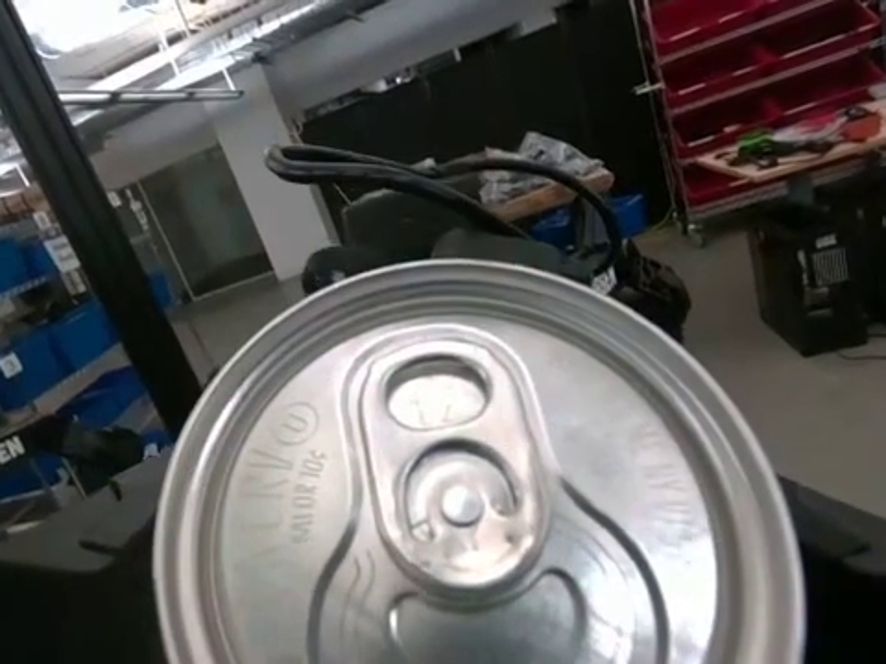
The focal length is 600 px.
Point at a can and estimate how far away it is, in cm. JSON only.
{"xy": [471, 487], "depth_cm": 7.1}
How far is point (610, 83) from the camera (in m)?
3.879
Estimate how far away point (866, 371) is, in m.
2.175
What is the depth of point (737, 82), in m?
3.486
